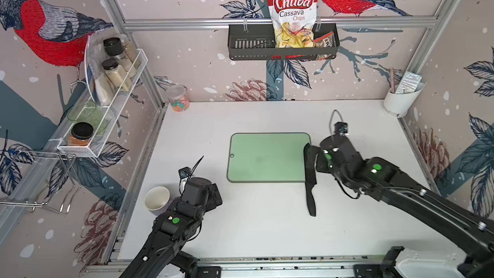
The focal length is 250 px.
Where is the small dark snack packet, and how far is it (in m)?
(327, 41), 0.869 m
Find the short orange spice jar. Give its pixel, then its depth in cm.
(81, 133), 60.0 cm
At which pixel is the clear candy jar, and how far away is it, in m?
(179, 100), 1.180 m
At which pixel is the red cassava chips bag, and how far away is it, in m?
(292, 3), 0.805 m
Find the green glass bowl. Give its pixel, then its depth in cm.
(89, 112), 71.5 cm
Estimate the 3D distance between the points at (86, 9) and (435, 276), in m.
1.175
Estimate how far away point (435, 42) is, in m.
0.988
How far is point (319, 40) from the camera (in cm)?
88.5
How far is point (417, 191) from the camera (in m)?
0.482
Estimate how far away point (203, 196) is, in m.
0.637
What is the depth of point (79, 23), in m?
0.768
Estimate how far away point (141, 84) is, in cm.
112.4
